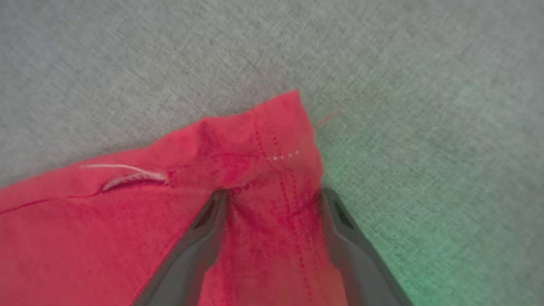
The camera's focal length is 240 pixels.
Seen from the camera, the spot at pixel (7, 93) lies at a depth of 106 millimeters.
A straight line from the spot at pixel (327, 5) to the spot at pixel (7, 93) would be 153 millimeters long.
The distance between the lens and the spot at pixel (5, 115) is 106 millimeters.
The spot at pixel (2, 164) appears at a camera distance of 109 millimeters.
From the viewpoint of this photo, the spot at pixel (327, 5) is 93 millimeters away.
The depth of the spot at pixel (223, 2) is 96 millimeters.
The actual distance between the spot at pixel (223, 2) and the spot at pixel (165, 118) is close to 56 millimeters.
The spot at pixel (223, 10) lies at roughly 96 millimeters from the camera.
